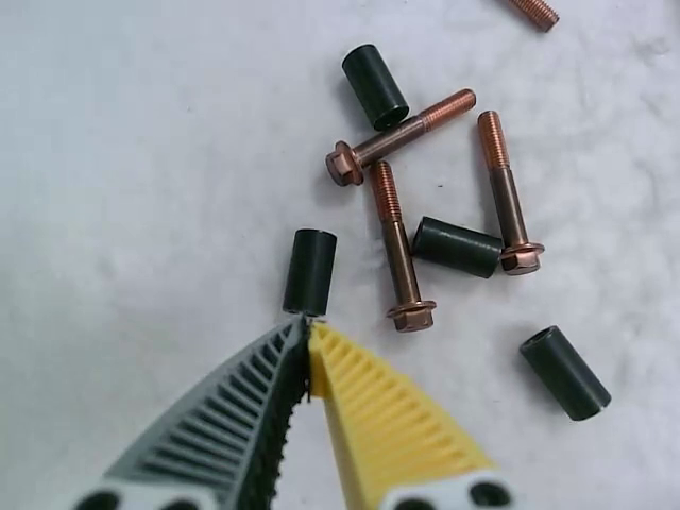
Give me the depth of the slanted bolt near (398, 128).
A: 81.7 centimetres
B: 21.1 centimetres
C: 41.5 centimetres
B
Distance between the outlying sleeve near (565, 372) and the slanted bolt near (398, 128) please
A: 12.1 centimetres
B: 48.4 centimetres
C: 24.2 centimetres
D: 96.9 centimetres
A
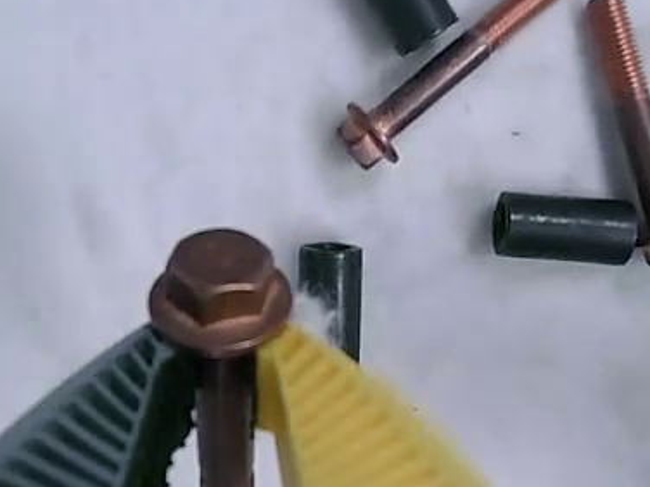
Give me the depth of pixel (377, 342).
A: 23.4 centimetres
B: 35.0 centimetres
A
Distance between the held bolt near (220, 392) and pixel (49, 456) please
A: 6.2 centimetres
B: 3.2 centimetres
C: 12.0 centimetres
D: 23.2 centimetres
B
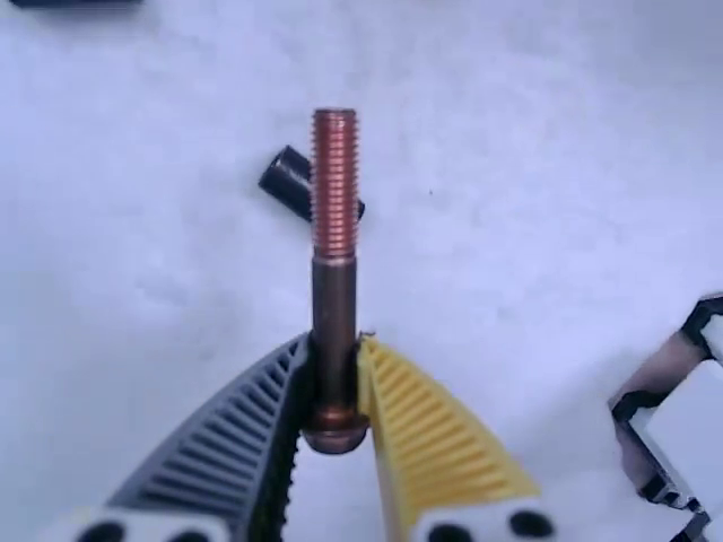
Give me the depth of the copper bolt near (333, 226).
A: 21.0 centimetres
B: 42.6 centimetres
C: 10.4 centimetres
D: 5.1 centimetres
C
Distance between the copper bolt near (333, 226) and pixel (600, 24) please
A: 13.0 centimetres
B: 24.4 centimetres
A
